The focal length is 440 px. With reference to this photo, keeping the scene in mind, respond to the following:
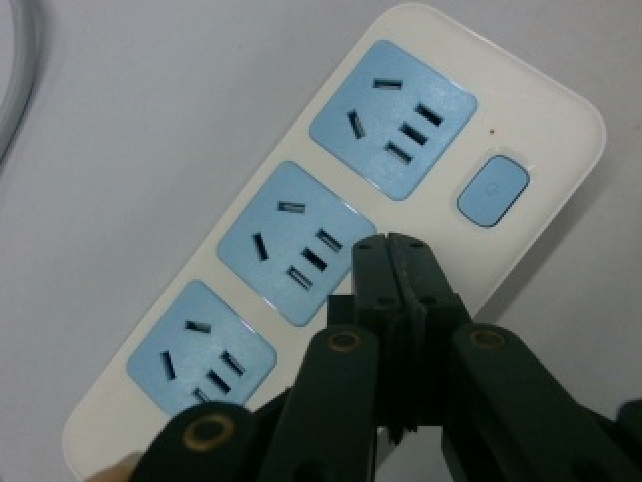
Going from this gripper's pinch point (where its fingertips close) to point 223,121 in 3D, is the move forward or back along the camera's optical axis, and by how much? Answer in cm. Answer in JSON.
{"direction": "forward", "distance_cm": 5.2}

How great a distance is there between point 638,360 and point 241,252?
0.118 metres

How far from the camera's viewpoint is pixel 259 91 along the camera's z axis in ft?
0.533

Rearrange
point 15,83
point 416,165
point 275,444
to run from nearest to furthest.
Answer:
1. point 275,444
2. point 416,165
3. point 15,83

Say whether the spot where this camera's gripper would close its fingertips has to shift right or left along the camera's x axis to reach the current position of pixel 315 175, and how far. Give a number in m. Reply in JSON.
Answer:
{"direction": "left", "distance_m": 0.019}

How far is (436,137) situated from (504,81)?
0.023 metres

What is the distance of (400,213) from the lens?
11.3cm

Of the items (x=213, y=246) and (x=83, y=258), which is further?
(x=83, y=258)

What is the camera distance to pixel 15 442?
0.562 feet

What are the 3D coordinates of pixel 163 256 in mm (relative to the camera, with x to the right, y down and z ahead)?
(-57, 6, 164)

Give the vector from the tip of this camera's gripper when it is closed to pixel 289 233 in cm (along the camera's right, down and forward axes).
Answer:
(-2.6, -0.9, 0.7)

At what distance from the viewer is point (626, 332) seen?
0.120m

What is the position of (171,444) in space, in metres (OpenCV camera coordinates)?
(-0.018, 0.025, 0.055)

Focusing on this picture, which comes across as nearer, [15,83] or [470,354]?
[470,354]

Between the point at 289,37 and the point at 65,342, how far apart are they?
0.467ft

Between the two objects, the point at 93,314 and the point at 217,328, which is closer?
the point at 217,328

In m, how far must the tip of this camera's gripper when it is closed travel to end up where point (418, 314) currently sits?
0.040

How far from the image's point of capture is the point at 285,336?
0.381 ft

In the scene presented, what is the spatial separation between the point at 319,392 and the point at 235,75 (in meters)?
0.139

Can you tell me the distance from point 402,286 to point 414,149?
0.154ft

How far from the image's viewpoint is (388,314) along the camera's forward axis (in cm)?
7.4

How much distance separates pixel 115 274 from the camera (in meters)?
0.169

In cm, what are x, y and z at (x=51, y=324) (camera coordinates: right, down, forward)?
(-10.3, 3.2, 17.4)

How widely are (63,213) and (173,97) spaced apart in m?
0.064

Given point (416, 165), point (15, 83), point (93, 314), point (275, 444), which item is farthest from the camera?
point (15, 83)

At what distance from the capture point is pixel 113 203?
6.81 inches

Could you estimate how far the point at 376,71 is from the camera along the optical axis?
0.119 meters
